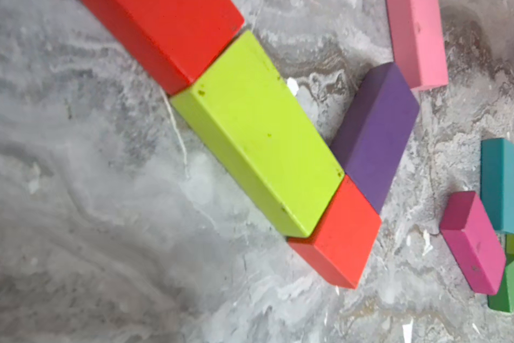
> the magenta brick located at (465,225) or the teal block located at (498,149) nearer to camera
Answer in a sentence.
The closer one is the magenta brick.
> Before I go further, how long is the magenta brick located at (465,225)? Tell me briefly.
6.4 centimetres end to end.
